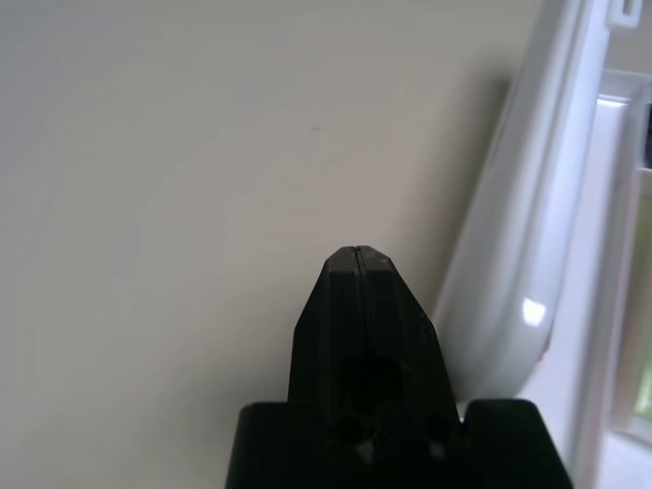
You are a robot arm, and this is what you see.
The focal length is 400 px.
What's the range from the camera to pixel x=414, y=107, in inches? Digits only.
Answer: 9.0
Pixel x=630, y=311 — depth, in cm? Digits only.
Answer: 14.9
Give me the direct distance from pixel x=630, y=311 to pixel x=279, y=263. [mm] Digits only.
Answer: 141
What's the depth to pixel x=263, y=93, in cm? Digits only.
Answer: 25.0
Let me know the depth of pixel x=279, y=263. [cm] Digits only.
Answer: 18.6
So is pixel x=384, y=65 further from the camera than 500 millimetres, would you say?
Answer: No.
